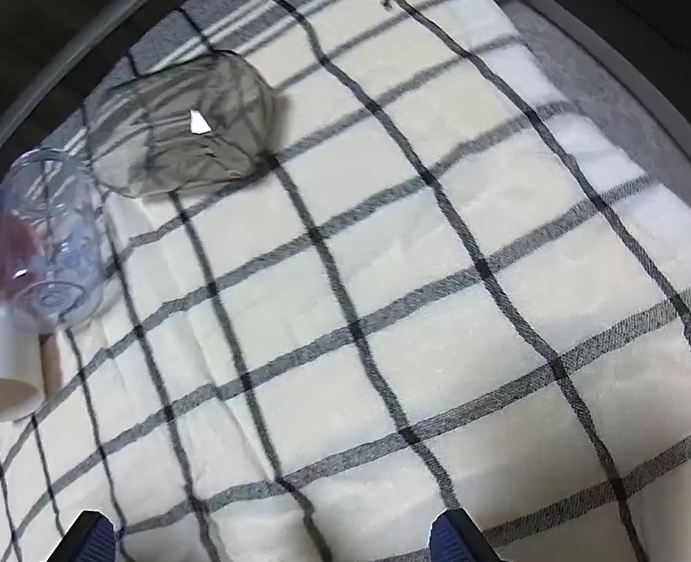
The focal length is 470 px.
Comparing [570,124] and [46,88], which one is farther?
[46,88]

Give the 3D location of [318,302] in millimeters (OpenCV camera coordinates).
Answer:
(-12, 10, 213)

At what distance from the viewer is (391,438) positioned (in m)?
0.180

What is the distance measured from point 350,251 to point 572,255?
0.098 meters

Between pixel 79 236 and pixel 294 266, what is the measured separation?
0.455 feet

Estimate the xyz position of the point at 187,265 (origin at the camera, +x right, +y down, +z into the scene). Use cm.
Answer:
(-8.6, -1.1, 25.2)

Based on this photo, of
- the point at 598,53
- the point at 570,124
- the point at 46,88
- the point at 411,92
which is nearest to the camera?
the point at 570,124

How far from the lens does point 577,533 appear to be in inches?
5.55

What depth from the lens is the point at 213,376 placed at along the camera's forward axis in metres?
0.222

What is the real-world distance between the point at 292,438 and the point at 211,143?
144 mm

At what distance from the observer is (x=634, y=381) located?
0.500 ft

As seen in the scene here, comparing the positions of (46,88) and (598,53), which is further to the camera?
(598,53)

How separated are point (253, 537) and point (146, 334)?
12.9 centimetres

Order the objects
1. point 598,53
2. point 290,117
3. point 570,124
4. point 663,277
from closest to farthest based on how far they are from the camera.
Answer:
1. point 663,277
2. point 570,124
3. point 290,117
4. point 598,53

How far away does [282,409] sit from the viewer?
0.202m

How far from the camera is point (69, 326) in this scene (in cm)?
26.3

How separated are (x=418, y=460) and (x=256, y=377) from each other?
85mm

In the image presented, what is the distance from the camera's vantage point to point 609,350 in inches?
6.29

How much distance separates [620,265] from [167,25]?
38.9 cm

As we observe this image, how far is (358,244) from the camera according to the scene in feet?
0.708

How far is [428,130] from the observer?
222 mm

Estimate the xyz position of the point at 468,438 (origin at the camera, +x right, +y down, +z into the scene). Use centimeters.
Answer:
(4.8, 5.8, 16.9)

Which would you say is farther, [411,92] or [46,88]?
[46,88]
